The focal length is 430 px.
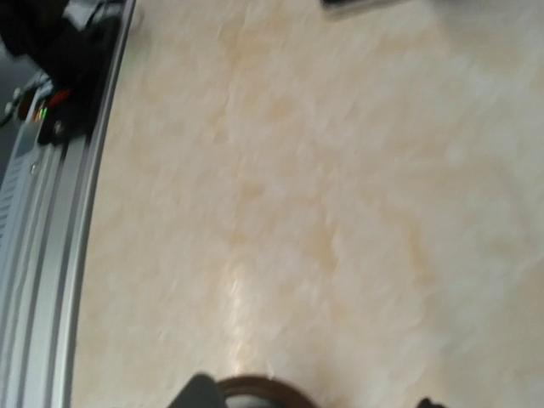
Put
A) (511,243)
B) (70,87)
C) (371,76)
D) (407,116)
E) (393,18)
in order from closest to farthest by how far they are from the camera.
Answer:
1. (511,243)
2. (407,116)
3. (371,76)
4. (393,18)
5. (70,87)

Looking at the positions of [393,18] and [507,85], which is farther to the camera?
[393,18]

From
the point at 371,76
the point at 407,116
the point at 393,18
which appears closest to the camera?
the point at 407,116

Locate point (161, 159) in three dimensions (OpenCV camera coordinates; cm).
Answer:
(-8.6, -3.6, 34.2)

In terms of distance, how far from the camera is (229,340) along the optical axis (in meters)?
0.246

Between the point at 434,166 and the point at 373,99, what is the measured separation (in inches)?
2.84

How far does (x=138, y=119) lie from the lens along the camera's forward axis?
0.381 metres

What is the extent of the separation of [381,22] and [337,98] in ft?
0.289

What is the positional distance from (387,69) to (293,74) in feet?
0.245

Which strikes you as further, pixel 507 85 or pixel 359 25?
pixel 359 25

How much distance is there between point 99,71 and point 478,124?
0.367m

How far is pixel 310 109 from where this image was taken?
31.4 cm

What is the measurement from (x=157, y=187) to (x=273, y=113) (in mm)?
105

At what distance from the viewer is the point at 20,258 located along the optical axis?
1.120ft

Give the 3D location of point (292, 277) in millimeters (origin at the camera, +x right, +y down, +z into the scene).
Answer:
(15, 43, 252)

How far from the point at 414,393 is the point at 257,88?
0.251m

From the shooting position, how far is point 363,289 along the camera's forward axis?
0.766 ft

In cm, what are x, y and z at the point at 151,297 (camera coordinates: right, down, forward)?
(-7.7, 6.2, 28.0)

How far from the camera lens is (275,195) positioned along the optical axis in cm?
28.5

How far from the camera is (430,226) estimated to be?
0.238 m

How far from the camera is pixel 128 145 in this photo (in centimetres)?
36.6

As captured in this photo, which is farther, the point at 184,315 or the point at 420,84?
the point at 420,84

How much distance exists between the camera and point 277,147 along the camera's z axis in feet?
1.004
